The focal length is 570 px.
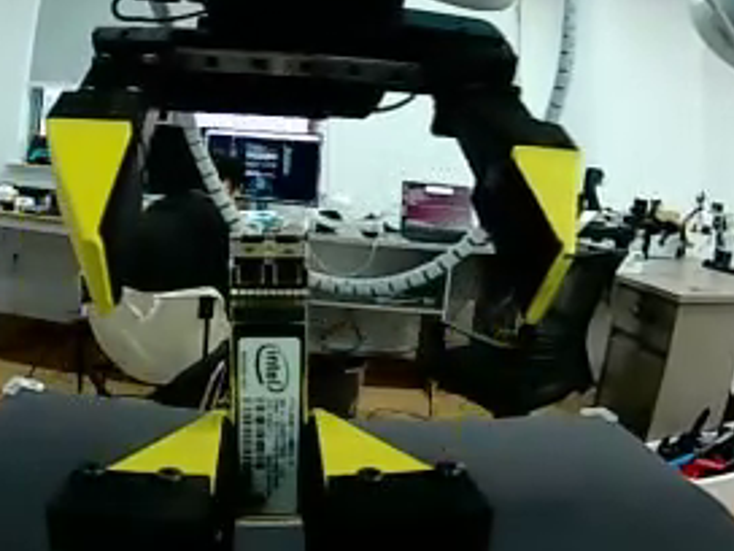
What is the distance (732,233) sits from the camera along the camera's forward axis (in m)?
2.545

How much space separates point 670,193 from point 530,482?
3.152 m

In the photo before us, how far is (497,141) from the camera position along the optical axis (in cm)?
13.9

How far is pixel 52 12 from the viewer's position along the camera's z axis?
2.654 meters

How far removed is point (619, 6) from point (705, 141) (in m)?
0.969

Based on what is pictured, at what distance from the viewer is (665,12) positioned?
2883mm

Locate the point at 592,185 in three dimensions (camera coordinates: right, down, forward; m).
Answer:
(0.941, -0.343, 2.203)

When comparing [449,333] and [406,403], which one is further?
[406,403]

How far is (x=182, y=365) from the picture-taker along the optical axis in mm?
1593

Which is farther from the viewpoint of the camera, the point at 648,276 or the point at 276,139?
the point at 276,139

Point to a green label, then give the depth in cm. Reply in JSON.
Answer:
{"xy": [271, 384], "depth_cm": 10.0}

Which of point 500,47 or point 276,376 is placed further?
point 500,47

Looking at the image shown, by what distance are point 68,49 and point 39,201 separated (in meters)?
1.015

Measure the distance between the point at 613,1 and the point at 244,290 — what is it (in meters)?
3.525

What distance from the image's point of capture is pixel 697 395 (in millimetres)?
1752

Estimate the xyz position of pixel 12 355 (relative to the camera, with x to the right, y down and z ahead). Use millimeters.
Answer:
(-1707, 444, 2381)

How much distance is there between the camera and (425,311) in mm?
2679

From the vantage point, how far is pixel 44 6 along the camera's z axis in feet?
8.661
